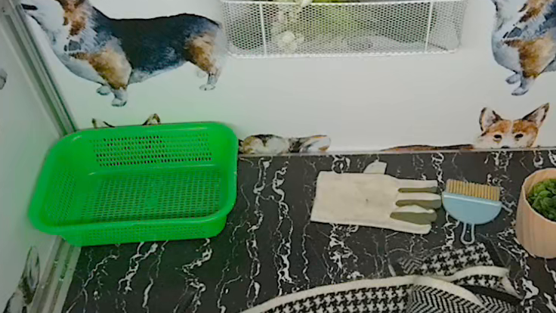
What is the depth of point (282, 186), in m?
1.188
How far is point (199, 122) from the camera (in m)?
1.187
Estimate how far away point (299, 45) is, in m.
0.922
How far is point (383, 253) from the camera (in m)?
1.079
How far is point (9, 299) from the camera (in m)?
0.989
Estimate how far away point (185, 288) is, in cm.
103.2
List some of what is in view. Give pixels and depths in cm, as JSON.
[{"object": "green plastic basket", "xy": [92, 184], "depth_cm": 118.5}]
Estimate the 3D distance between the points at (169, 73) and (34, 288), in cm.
48.8
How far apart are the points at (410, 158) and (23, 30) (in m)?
0.788
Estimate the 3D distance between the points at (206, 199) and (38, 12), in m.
0.453
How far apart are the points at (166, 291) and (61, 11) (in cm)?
53.4
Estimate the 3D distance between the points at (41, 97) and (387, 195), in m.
0.712
